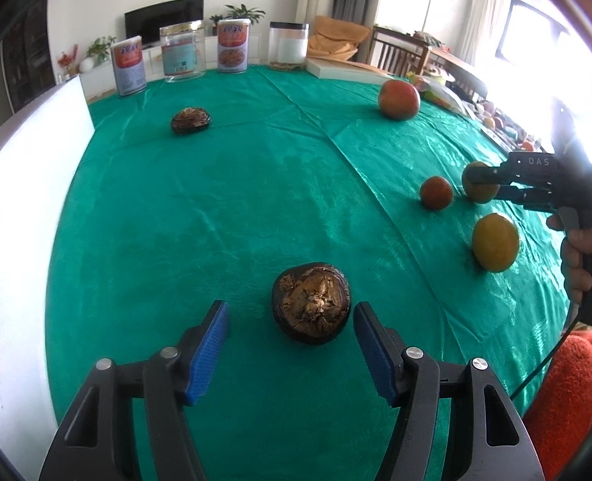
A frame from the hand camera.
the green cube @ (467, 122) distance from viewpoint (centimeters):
No green cube visible.
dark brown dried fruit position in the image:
(311, 303)
